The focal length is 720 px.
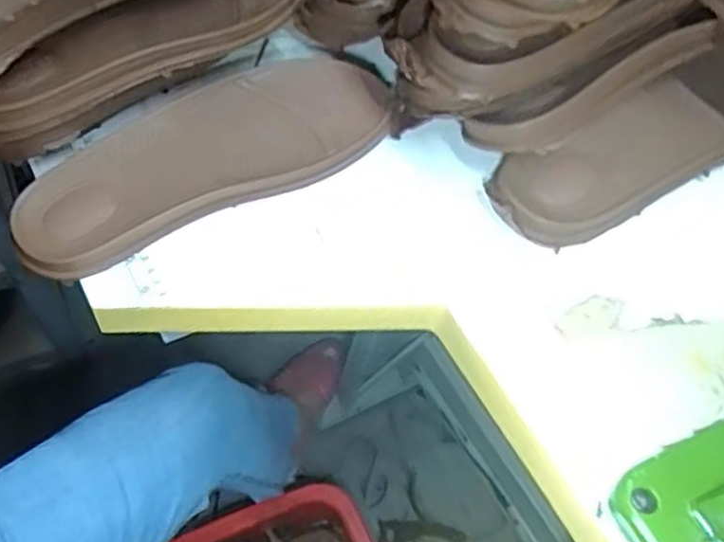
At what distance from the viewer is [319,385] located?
1236mm

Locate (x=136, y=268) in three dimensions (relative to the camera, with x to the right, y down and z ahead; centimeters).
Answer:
(-15.0, -0.2, 46.2)

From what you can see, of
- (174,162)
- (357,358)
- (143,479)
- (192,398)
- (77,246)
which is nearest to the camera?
(77,246)

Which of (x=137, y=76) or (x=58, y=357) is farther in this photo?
(x=58, y=357)

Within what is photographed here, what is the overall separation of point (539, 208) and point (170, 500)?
1.212ft

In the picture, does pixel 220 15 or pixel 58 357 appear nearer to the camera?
pixel 220 15

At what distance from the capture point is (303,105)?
529 mm

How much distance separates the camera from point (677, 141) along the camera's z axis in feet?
1.79

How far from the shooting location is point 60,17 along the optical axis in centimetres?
44.7

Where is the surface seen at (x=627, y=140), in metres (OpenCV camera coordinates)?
(0.173, -0.086, 0.535)

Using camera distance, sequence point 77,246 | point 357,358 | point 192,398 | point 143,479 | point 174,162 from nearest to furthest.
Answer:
point 77,246
point 174,162
point 143,479
point 192,398
point 357,358

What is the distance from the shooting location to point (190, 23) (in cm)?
51.8

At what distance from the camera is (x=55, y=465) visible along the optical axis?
1.779 ft

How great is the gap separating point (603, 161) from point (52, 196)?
0.37 m

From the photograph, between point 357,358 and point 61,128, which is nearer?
point 61,128

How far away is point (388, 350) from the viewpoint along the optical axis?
1.09m

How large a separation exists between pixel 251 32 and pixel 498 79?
0.17 m

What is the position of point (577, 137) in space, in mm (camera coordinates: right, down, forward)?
(137, -87, 519)

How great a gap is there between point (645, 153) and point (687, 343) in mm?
135

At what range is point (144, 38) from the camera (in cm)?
50.1

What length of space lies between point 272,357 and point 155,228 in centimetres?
81.4

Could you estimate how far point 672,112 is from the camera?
545 millimetres
